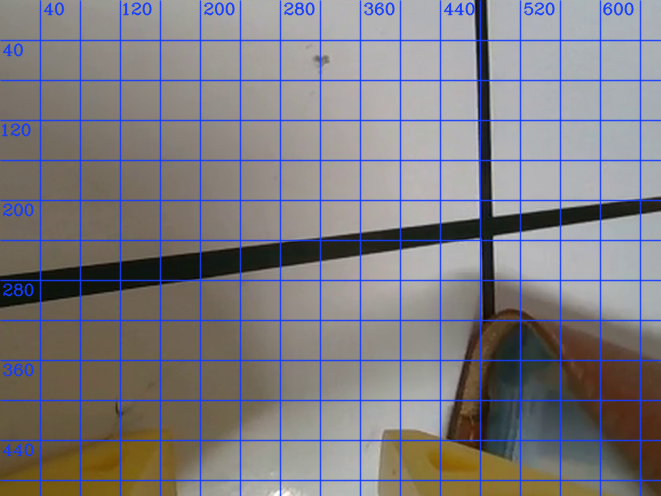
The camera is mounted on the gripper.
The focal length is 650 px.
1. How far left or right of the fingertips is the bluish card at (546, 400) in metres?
0.053 to the right
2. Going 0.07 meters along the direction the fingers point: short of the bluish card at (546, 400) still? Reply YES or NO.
NO
